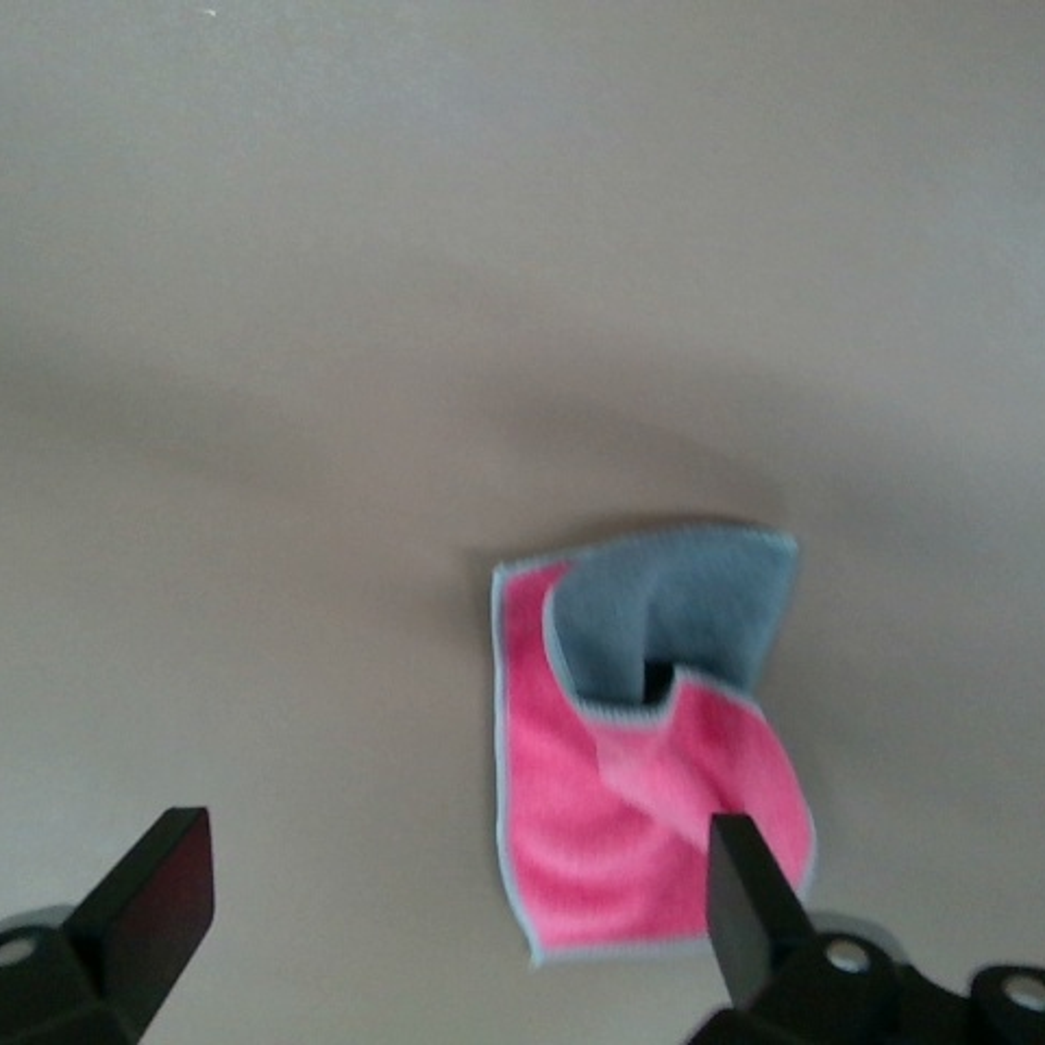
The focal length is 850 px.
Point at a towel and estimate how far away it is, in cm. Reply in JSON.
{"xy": [632, 641], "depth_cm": 32.1}
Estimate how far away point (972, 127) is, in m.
0.290
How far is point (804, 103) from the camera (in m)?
0.289
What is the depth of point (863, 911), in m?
0.417
